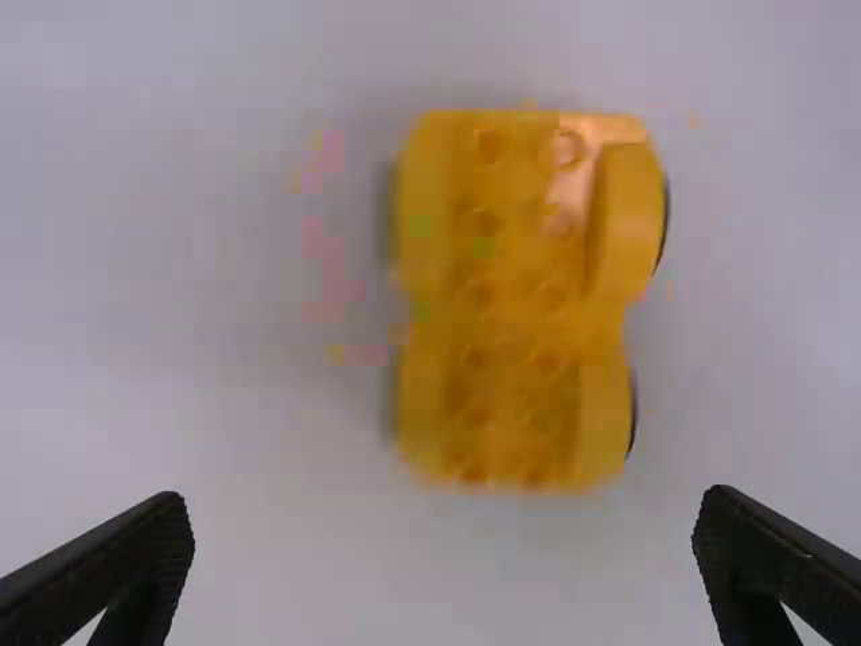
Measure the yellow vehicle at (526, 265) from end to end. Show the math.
True span ≈ 8.8 cm
Opposite edges: (515, 489), (535, 110)
Span in pixels = √((535 - 515)² + (489 - 110)²) = 380 px
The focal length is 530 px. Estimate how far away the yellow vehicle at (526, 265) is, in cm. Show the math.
Distance = focal length · true span / span in pixels = 530 · 8.8 / 380 = 12.3 cm
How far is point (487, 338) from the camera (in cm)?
12.0
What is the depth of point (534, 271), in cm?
11.3
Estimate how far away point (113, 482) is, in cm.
17.0
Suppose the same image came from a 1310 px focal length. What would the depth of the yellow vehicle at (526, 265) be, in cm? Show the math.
Distance = focal length · true span / span in pixels = 1310 · 8.8 / 380 = 30.3 cm
